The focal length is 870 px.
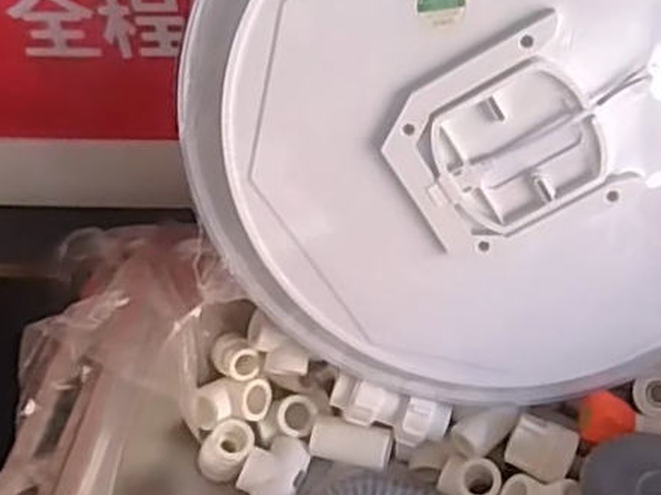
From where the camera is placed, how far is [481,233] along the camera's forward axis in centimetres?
59.3

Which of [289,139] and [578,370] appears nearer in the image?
[289,139]

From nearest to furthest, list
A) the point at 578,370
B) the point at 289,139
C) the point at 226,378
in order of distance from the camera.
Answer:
the point at 289,139 → the point at 578,370 → the point at 226,378

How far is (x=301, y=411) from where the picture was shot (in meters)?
0.75

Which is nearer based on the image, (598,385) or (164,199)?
(598,385)

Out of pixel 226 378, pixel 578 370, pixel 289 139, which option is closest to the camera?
pixel 289 139

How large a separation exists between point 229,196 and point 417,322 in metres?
0.17

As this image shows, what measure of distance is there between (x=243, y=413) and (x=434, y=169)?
0.919 ft

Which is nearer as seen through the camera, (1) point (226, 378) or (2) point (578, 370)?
(2) point (578, 370)

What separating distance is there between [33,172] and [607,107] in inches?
19.01

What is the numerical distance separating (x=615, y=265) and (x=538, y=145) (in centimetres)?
10.8

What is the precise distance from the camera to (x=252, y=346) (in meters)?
0.73

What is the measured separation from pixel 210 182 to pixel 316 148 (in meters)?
0.08

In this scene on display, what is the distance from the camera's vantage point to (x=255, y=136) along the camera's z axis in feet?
1.91

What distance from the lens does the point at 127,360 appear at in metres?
0.68

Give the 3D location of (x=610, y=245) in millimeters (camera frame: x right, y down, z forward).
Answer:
(197, -1, 591)

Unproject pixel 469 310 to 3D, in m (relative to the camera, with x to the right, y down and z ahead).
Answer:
(0.103, 0.045, 0.630)

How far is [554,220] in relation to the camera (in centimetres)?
58.6

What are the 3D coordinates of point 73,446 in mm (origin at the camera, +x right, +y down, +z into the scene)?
(-172, 134, 634)

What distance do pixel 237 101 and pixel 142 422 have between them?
0.28 m

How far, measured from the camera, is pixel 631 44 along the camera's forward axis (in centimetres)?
52.6

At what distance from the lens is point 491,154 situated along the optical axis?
56.9cm

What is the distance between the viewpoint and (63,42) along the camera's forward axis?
2.331 feet
